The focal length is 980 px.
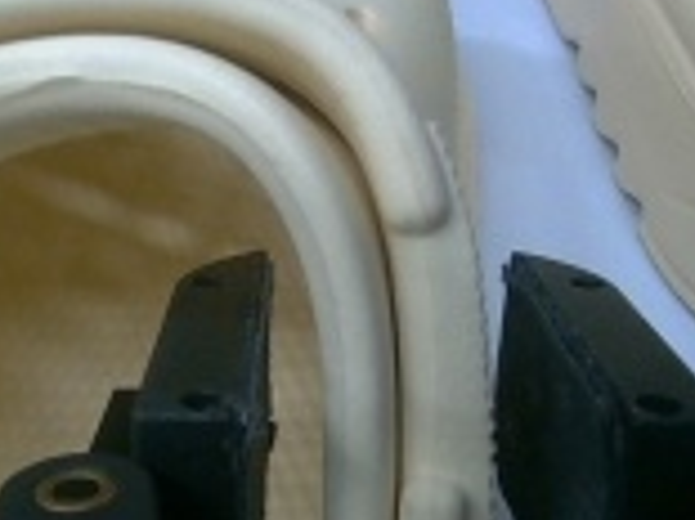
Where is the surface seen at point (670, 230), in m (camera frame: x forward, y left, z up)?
(0.178, -0.058, 0.005)

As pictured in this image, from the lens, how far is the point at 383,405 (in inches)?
3.31

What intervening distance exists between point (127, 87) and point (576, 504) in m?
0.055

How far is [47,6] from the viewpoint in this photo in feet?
0.309

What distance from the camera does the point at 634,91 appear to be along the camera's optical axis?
18.7 centimetres

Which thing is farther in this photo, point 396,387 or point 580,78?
point 580,78

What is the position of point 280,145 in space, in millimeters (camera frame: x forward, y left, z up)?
(89, 6, 10)

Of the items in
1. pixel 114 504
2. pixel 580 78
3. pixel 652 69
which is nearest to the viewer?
pixel 114 504

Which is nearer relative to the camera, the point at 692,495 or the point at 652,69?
the point at 692,495

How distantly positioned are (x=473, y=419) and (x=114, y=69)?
46 mm

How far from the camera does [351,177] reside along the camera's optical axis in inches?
3.58

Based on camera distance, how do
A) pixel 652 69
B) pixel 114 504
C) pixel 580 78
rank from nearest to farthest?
pixel 114 504 → pixel 652 69 → pixel 580 78

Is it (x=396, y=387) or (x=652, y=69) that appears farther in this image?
(x=652, y=69)

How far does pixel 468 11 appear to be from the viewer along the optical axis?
0.240 m

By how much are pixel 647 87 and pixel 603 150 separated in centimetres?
3.0

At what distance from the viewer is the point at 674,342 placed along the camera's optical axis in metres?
0.177

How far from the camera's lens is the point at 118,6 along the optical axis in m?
0.094

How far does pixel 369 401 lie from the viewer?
3.30 inches

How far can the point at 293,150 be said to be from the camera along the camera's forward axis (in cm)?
8.9

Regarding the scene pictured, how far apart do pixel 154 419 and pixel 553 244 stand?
0.433ft

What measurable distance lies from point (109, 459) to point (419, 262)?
3.2 centimetres

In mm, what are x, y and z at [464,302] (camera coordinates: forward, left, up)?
(88, -10, -4)

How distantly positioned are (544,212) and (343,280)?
0.120 metres
